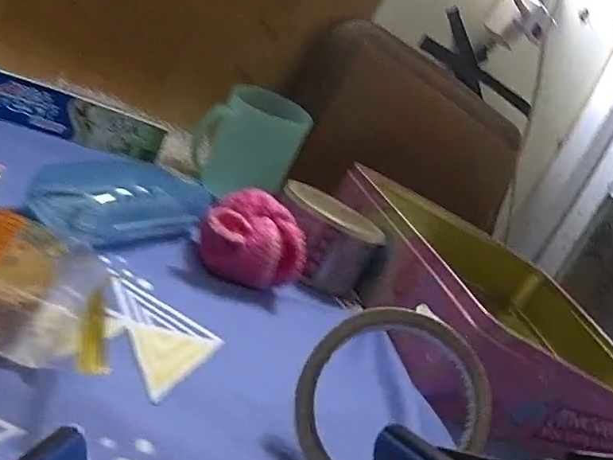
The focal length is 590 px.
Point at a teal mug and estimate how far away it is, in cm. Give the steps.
Pixel: (257, 134)
Edges: (200, 122), (290, 167)
Apparent size = sqrt((290 - 200)**2 + (167 - 122)**2) = 101 px
True size ~ 9.4 cm
Distance = focal length * true size / apparent size = 590 * 9.4 / 101 = 54.9 cm
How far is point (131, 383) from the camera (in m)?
0.236
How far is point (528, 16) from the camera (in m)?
0.578
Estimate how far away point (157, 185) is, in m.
0.356
